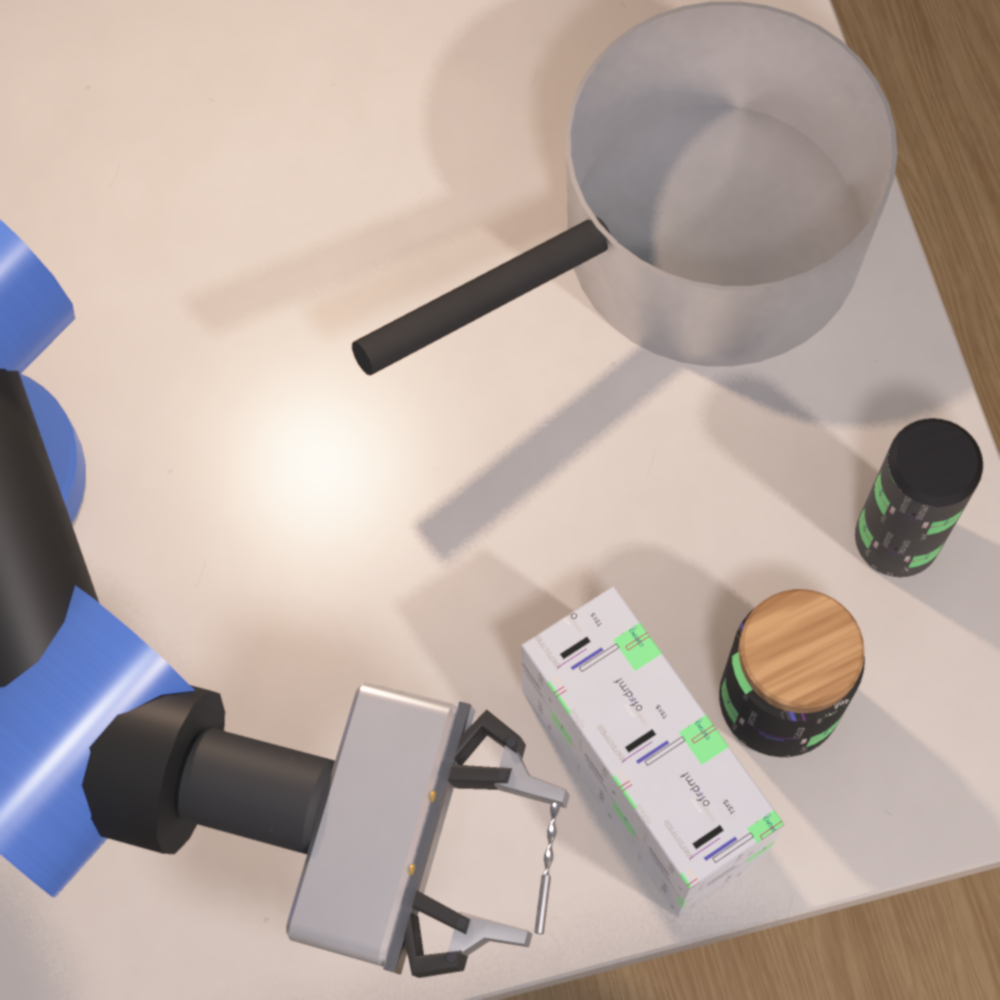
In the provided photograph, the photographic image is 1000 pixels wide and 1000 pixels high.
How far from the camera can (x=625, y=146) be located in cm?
134.3

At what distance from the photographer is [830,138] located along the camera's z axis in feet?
4.334

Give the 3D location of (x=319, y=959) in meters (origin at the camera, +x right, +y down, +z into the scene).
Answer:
(-0.104, 0.265, 1.164)

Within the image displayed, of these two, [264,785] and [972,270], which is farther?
[972,270]

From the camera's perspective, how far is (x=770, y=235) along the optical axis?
1.318m

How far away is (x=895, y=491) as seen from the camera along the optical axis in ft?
3.703

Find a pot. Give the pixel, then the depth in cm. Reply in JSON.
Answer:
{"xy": [702, 191], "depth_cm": 133.0}

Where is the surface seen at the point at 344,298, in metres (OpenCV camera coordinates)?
(-0.101, -0.131, 1.311)

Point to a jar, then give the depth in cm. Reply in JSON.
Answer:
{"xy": [791, 672], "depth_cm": 110.2}

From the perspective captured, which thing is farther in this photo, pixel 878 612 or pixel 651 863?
pixel 878 612

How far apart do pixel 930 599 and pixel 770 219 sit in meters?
0.274

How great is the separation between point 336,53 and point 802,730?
1.878ft

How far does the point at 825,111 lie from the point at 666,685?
0.418m

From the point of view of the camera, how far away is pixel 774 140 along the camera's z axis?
1.343 m

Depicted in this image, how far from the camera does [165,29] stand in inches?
54.55

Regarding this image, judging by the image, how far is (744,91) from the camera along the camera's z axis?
133.4 cm

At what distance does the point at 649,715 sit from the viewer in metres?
1.111

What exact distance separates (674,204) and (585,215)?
0.452 ft

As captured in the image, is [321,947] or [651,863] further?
[651,863]
